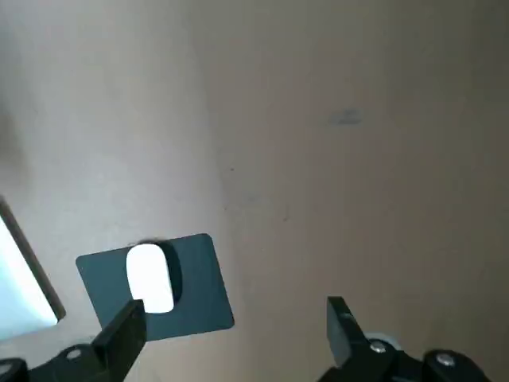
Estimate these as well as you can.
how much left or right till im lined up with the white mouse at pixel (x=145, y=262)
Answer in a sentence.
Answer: To line the gripper up with the white mouse at pixel (x=145, y=262), it needs to move 0.144 metres left.
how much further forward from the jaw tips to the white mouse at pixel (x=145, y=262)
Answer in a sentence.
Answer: Moving straight along its axis, the tool tip reaches the level of the white mouse at pixel (x=145, y=262) after 0.262 metres.
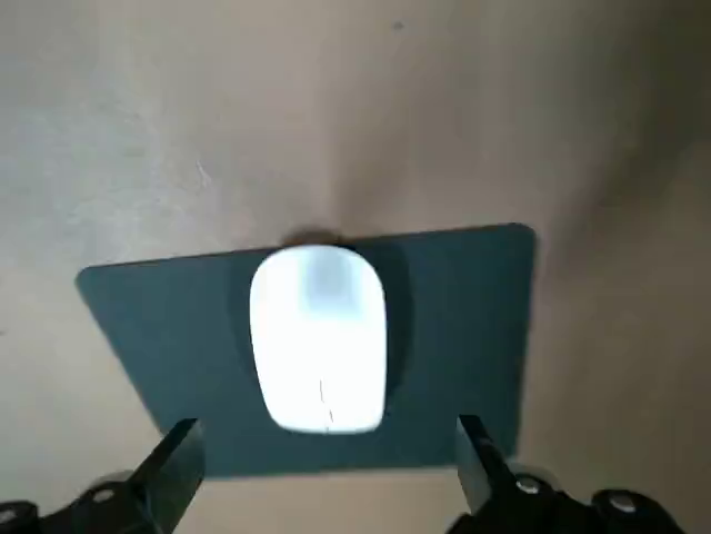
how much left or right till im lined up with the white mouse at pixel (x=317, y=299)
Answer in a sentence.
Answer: To line the gripper up with the white mouse at pixel (x=317, y=299), it needs to move 0.008 metres left.
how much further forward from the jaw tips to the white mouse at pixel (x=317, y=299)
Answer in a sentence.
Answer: Moving straight along its axis, the tool tip reaches the level of the white mouse at pixel (x=317, y=299) after 0.027 metres.
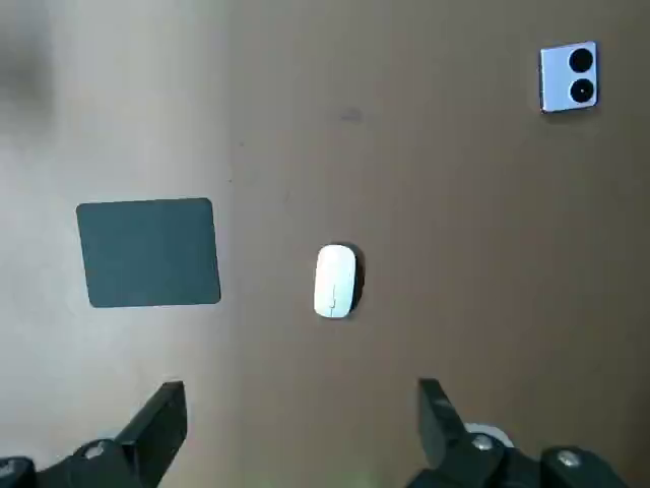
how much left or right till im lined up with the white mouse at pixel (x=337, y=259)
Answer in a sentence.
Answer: To line the gripper up with the white mouse at pixel (x=337, y=259), it needs to move 0.023 metres right.
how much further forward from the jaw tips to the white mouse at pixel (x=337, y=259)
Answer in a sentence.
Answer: Moving straight along its axis, the tool tip reaches the level of the white mouse at pixel (x=337, y=259) after 0.422 metres.
